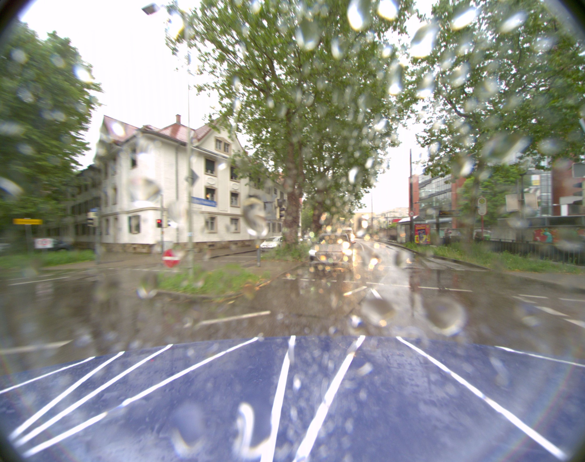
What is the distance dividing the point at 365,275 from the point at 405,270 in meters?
2.57

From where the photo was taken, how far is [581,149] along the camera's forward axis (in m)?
7.47

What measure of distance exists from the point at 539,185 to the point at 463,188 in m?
9.97

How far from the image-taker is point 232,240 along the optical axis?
23277mm

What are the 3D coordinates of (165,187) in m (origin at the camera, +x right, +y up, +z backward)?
(-11.06, 3.94, -17.71)

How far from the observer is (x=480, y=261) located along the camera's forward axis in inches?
407

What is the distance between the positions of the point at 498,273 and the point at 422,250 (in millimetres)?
7087

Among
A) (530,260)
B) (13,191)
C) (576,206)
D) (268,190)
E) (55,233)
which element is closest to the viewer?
(576,206)

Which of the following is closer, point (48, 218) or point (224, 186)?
point (48, 218)

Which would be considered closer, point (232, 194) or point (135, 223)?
point (135, 223)

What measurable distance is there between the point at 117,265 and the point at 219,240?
948 cm

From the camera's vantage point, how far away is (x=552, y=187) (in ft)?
116

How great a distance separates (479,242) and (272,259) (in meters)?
13.3

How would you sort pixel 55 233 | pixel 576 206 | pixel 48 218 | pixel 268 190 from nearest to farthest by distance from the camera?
pixel 576 206 → pixel 48 218 → pixel 268 190 → pixel 55 233

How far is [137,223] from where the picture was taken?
18.4 metres

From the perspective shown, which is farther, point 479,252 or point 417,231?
point 417,231

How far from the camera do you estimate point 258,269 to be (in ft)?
32.3

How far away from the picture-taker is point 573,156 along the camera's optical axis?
702 centimetres

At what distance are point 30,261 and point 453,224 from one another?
58.9 m

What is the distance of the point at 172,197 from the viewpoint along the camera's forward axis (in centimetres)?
1825

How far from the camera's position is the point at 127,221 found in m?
19.3

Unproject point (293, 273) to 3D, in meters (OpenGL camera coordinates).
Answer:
(-0.01, -1.73, -8.72)

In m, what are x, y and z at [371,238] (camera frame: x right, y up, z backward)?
(16.42, -1.07, -43.22)
